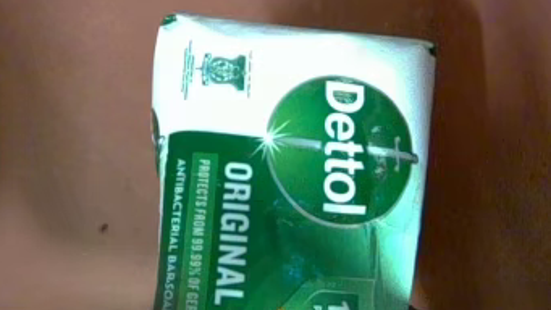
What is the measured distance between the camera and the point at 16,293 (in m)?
0.142

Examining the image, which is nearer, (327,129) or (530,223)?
(327,129)

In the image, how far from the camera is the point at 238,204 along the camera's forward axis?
74 mm

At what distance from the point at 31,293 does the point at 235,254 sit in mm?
97

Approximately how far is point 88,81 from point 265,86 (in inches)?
3.29

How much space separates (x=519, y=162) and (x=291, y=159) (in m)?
0.058

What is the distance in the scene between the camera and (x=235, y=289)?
7.3cm

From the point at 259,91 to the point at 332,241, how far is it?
0.024 meters

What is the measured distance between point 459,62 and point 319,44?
0.072 metres

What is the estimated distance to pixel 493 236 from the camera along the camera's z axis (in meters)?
0.117

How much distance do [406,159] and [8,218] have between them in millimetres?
114

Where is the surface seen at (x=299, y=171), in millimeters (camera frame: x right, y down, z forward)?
(3, 2, 75)

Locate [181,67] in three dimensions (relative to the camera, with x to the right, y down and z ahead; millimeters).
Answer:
(-14, -13, 75)

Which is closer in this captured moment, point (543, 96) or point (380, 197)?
point (380, 197)

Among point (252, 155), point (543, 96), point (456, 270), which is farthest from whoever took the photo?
point (456, 270)

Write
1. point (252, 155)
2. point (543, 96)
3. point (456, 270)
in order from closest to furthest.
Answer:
point (252, 155) < point (543, 96) < point (456, 270)

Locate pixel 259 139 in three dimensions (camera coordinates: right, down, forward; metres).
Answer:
(-0.002, -0.002, 0.075)

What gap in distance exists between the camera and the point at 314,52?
78 millimetres

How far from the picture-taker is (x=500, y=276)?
0.113 m

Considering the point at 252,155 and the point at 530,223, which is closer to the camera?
the point at 252,155

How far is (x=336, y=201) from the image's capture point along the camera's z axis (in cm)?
7.5

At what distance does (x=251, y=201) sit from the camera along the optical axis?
0.074 metres

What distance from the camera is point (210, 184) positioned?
7.4 centimetres
